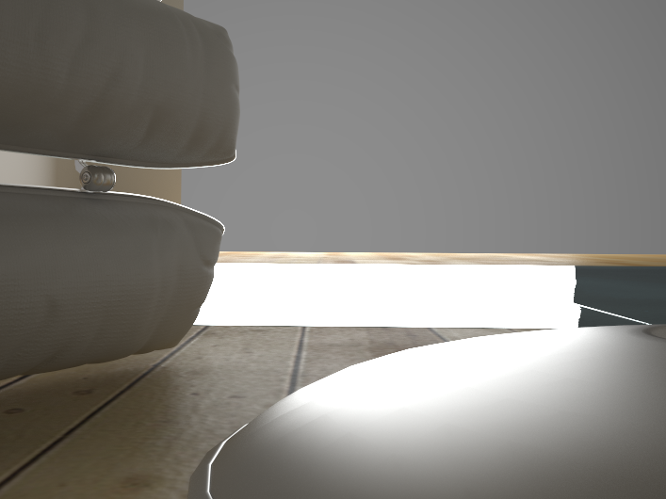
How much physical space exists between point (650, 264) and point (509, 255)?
1.63 metres

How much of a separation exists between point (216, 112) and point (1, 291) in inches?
9.4

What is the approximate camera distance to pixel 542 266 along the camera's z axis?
330cm

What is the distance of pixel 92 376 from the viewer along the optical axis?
2.19ft

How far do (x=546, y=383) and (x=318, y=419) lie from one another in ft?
0.31

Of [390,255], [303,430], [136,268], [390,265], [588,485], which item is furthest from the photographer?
[390,255]

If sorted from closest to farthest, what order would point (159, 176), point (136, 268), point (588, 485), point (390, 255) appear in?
point (588, 485), point (136, 268), point (390, 255), point (159, 176)

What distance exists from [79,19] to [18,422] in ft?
0.82

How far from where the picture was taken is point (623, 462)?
0.85 ft

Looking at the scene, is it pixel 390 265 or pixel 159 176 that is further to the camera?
pixel 159 176

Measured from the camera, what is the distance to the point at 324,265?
3.34 m

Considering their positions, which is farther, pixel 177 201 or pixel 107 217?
pixel 177 201

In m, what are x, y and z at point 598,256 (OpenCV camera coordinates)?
(1.65, 0.04, 5.30)

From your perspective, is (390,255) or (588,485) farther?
(390,255)

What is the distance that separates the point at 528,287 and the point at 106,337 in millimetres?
1455

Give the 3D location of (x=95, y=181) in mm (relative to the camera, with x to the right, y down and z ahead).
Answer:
(-178, -51, 617)

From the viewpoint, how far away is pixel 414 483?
10.9 inches

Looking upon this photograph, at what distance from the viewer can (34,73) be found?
1.58ft

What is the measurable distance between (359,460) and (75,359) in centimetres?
34

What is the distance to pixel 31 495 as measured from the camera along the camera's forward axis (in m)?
0.36

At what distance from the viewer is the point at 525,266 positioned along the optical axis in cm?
329

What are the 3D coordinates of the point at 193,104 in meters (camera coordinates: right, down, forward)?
(-0.11, -0.11, 0.62)

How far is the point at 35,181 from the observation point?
5.08m
